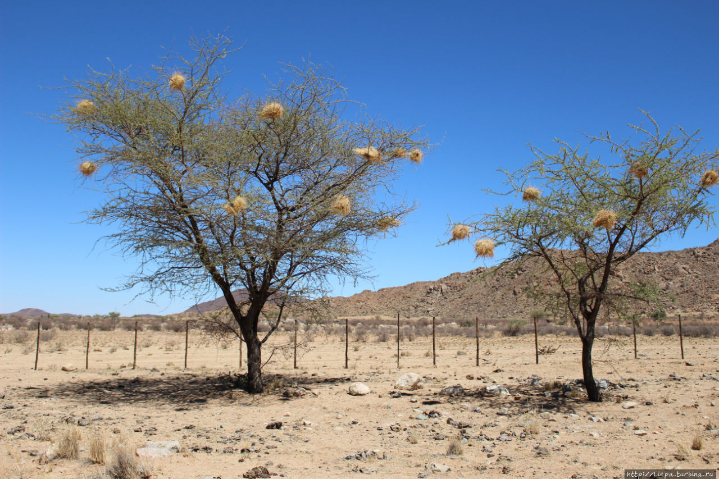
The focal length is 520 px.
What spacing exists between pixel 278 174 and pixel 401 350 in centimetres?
1738

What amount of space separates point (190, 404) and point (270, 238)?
4561 mm

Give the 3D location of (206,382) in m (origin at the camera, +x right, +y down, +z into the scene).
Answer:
(-4.75, 4.44, 16.17)

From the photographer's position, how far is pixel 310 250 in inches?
531

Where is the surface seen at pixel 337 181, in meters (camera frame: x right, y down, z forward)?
(-0.60, -1.62, 14.51)

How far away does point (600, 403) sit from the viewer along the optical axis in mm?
11859

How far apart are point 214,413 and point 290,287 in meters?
3.75

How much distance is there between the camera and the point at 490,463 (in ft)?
25.4

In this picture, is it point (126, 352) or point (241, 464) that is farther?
point (126, 352)

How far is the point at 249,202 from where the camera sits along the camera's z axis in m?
12.1

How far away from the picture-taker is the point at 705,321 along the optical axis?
47.0m

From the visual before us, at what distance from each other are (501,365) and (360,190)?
10.3m

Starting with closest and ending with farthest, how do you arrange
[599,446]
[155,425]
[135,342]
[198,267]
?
[599,446] → [155,425] → [198,267] → [135,342]

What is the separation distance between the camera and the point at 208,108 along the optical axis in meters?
13.4

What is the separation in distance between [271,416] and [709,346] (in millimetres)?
25928

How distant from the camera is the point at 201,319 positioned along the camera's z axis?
14.7 meters

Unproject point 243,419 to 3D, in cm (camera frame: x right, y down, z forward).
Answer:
(-249, 387, 1114)

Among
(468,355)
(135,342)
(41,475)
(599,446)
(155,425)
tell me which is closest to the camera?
(41,475)

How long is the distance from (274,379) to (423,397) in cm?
494

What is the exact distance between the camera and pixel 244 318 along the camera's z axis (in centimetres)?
1444

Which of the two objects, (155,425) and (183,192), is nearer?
(155,425)

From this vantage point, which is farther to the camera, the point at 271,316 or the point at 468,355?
the point at 468,355

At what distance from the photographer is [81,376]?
17.3 m
